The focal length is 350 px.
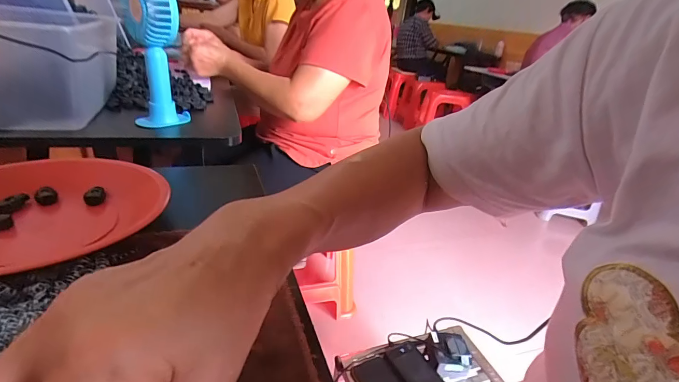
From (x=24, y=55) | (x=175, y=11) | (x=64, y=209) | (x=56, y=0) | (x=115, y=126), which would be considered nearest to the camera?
(x=64, y=209)

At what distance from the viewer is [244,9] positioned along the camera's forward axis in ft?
5.312

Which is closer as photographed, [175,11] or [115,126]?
[175,11]

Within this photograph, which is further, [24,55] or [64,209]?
[24,55]

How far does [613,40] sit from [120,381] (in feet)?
0.968

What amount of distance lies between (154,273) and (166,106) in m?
0.511

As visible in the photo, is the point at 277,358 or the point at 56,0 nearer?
the point at 277,358

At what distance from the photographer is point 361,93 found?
0.905 m

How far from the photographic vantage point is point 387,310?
1.209 metres

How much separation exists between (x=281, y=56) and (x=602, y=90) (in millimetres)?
917

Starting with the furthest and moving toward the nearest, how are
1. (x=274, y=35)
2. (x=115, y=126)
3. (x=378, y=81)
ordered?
(x=274, y=35)
(x=378, y=81)
(x=115, y=126)

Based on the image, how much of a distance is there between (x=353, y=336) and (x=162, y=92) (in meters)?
0.977

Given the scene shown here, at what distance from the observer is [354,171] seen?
0.264 metres

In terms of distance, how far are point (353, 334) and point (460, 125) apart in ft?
3.489

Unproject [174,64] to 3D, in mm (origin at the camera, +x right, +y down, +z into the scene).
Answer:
(-474, -362, 1006)

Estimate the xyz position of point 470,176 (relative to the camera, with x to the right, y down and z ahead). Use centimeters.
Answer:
(10.9, -1.2, 29.0)

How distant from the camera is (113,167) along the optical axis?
368mm

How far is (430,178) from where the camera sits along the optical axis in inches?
12.86

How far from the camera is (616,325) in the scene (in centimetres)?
17.6

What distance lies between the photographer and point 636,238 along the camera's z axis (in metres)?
0.187

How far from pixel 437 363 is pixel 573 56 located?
0.634 meters

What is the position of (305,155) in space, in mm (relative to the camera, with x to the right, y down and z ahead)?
(-88, -91, 913)

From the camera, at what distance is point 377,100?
0.955 metres
